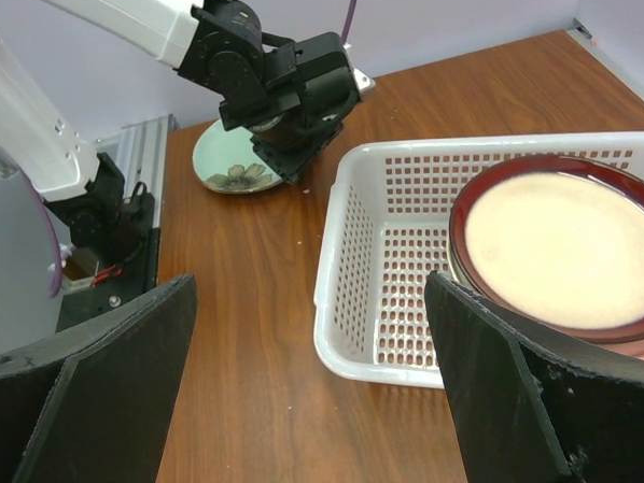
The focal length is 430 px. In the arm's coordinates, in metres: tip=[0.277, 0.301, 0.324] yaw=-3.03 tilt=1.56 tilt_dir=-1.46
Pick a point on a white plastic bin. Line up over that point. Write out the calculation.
White plastic bin: at (394, 192)
Where the gripper would land: (372, 460)
Gap right in the image ≈ 0.053 m
Gap up in the image ≈ 0.275 m
Image right, in the arm's axes = (cos(yaw), sin(yaw)) = (cos(-3.03), sin(-3.03)) = (-0.994, -0.111)
Image up, in the arm's axes = (-sin(yaw), cos(yaw)) = (0.111, -0.994)
Move = gap right × image right + gap up × image up = 0.053 × (-0.994, -0.111) + 0.275 × (0.111, -0.994) = (-0.022, -0.279) m
Target = tip + move = (0.277, 0.301) + (-0.022, -0.279) = (0.255, 0.022) m
Distance to move = √((-0.022)² + (-0.279)²) = 0.280 m
Lined up before the move (within 0.02 m)? 0.280 ≥ 0.02, so no
